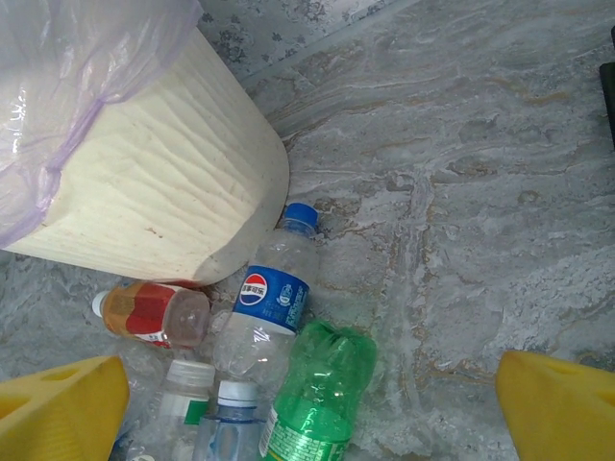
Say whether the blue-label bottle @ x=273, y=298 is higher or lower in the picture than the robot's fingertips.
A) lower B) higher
B

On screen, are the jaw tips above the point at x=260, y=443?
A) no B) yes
B

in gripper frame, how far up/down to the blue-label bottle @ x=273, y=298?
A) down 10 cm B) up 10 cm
A

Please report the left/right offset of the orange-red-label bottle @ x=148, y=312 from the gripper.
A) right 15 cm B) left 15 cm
B

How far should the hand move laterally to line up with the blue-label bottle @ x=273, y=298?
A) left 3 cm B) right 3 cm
A

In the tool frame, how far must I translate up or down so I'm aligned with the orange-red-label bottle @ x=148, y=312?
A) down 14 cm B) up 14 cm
A

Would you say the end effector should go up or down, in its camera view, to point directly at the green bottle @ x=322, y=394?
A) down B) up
A

